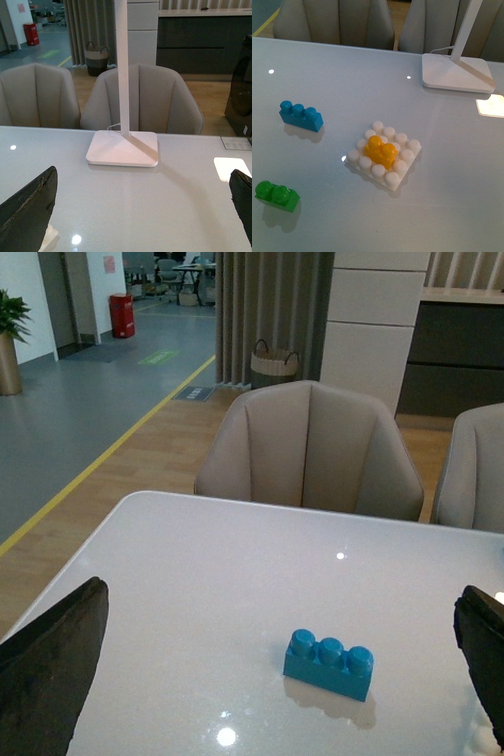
The camera depth at the blue brick near (329, 663) is forty-five centimetres.
For the TCP to aim directly at the blue brick near (329, 663), the required in-plane correction is nine centimetres right and thirty centimetres down.
